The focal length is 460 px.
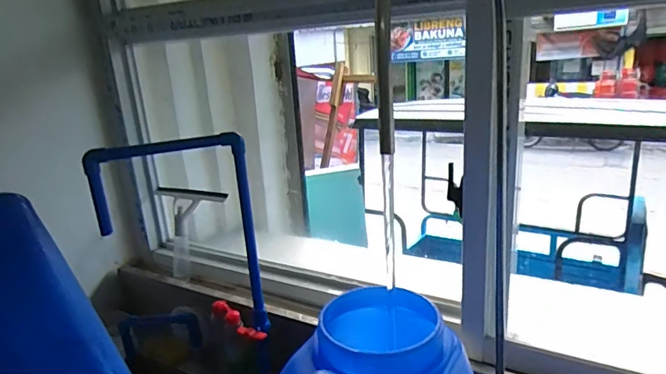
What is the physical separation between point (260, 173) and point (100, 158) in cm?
64.5

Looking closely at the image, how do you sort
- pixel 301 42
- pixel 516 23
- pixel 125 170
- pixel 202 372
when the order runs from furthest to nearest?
pixel 301 42
pixel 125 170
pixel 202 372
pixel 516 23

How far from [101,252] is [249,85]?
0.580 meters

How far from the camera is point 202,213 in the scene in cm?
132.7

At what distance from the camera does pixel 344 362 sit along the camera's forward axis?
0.384 meters

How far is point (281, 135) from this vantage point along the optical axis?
1405mm

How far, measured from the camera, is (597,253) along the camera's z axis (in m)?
2.409

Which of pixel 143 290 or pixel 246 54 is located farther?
pixel 246 54

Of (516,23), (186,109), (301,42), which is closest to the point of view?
(516,23)

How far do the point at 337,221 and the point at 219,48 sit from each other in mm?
685

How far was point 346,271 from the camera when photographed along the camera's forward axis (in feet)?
4.127

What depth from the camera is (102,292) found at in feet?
3.557

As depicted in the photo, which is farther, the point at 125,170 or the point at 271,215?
the point at 271,215

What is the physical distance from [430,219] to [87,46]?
2.207 meters

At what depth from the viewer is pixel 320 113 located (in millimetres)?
2666

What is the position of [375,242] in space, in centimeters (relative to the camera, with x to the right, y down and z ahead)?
(20.2, 26.3, 220.8)

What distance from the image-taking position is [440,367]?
39.5cm

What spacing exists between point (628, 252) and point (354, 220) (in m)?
1.070

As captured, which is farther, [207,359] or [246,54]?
[246,54]

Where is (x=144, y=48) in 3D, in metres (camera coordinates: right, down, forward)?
(-0.443, -0.325, 1.085)

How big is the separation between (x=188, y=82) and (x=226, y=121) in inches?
6.00

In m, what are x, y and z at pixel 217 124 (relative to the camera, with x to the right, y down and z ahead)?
(-0.326, -0.175, 1.305)

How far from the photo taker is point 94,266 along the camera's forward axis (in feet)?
3.670
